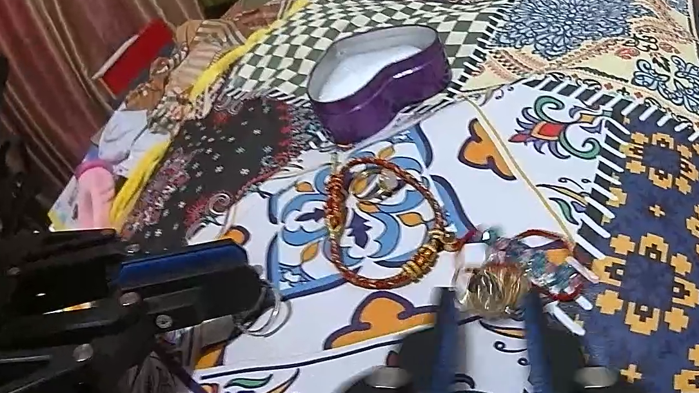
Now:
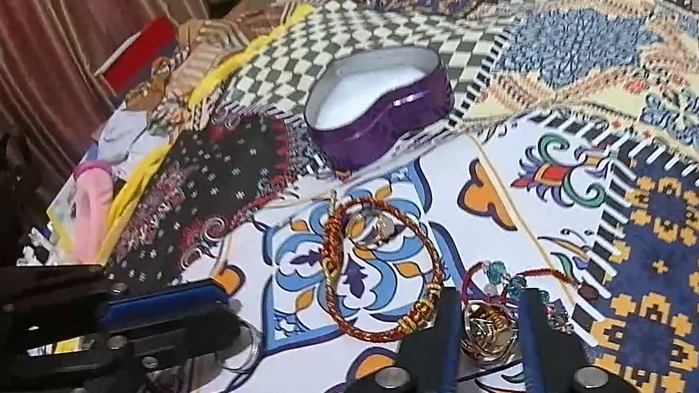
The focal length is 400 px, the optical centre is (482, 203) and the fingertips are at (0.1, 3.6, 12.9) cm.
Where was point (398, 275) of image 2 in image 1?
[401, 224]
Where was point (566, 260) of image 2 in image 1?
[564, 204]
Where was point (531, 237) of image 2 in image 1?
[529, 185]
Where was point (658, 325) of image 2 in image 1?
[658, 263]
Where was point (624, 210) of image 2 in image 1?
[619, 161]
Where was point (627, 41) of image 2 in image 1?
[618, 16]
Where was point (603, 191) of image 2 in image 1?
[599, 144]
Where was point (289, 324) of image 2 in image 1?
[294, 275]
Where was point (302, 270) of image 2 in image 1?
[307, 226]
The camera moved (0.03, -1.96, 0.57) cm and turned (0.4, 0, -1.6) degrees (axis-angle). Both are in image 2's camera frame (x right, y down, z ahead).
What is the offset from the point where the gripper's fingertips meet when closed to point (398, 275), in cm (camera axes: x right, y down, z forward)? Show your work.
In image 1: (401, 224)
Lens distortion: small
With the camera's turn undone = (401, 224) rotated by (-0.4, 0, 1.6) degrees = (400, 225)
Parallax in y = 225 − 275 = -50 px
Pixels from centre = 225 − 203 = 22 px
Depth = (focal length × move down − pixels from centre × move ahead) ÷ parallax = (400 × (-1.96) − 22 × 0.57) ÷ (-50) = (-784 − 12.54) ÷ (-50) = -796.54 ÷ (-50) = 15.9 cm
Right of the camera ≈ -3.5 cm
Down from the camera ≈ 2.9 cm
From the fingertips = (right, down, depth) − fingertips = (-3.5, 2.9, 15.9) − (0.1, 3.6, 12.9) = (-3.6, -0.7, 3.0) cm
Would the fingertips close on that exact spot? no
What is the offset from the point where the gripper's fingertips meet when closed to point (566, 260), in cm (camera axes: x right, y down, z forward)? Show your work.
In image 1: (564, 204)
Lens distortion: small
With the camera's turn undone = (564, 204) rotated by (-0.4, 0, 1.6) degrees = (564, 209)
Parallax in y = 209 − 260 = -51 px
Pixels from centre = 209 − 203 = 6 px
Depth = (focal length × move down − pixels from centre × move ahead) ÷ parallax = (400 × (-1.96) − 6 × 0.57) ÷ (-51) = (-784 − 3.42) ÷ (-51) = -787.42 ÷ (-51) = 15.4 cm
Right of the camera = (x − centre x) × depth ÷ focal length = (566 − 482) × 15.4 ÷ 400 = 3.2 cm
Down from the camera = (y − centre y) × depth ÷ focal length = (260 − 203) × 15.4 ÷ 400 = 2.2 cm
From the fingertips = (right, down, depth) − fingertips = (3.2, 2.2, 15.4) − (0.1, 3.6, 12.9) = (3.1, -1.4, 2.5) cm
Would the fingertips close on that exact spot? no
